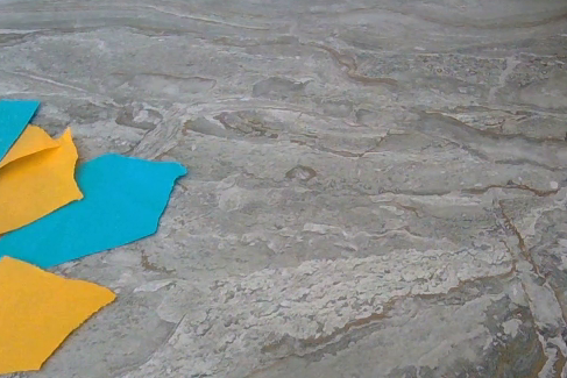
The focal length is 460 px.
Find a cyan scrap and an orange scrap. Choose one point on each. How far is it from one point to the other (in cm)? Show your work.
Cyan scrap: pixel (104, 213), depth ≈ 20.8 cm
Orange scrap: pixel (22, 312), depth ≈ 17.5 cm
Difference across the image ≈ 4.3 cm
Depth difference = 20.8 - 17.5 = 3.3 cm
Straight-line distance = sqrt(difference across the image^2 + depth difference^2) = sqrt(4.3^2 + 3.3^2) = 5.4 cm
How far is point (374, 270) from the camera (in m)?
0.190
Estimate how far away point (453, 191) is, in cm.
21.9
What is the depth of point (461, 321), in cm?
17.5
